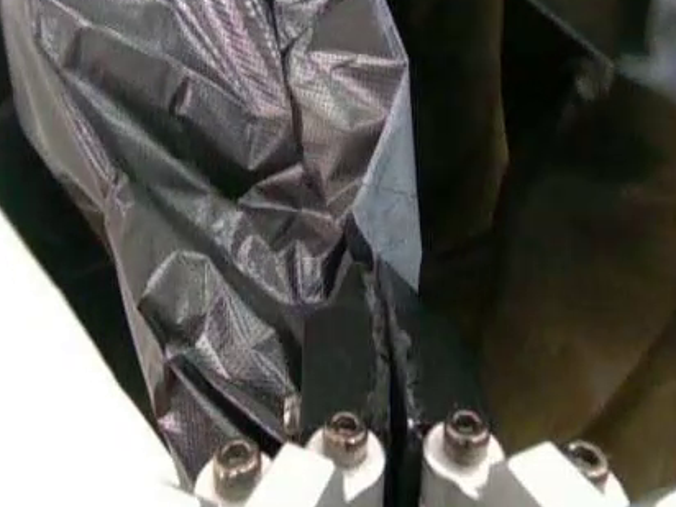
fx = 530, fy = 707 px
What distance separates the garbage bag at (215, 176) from the camera? (Unit: centimeters) 14.6
What distance separates point (155, 240) from the camera? (Unit: centimeters) 13.9
What distance separates point (45, 196) from the camera? (Unit: centimeters) 21.1
What distance separates point (317, 97) from the camera? (Unit: centimeters) 14.3
What distance separates point (383, 23) from the camera? (Unit: centimeters) 14.8
What distance separates point (191, 237) from the camera? (Unit: centimeters) 13.9
Say the depth of point (204, 66). (Unit: centimeters) 14.4
If I'm looking through this camera, how far away is point (125, 197)? (Unit: centimeters) 14.4
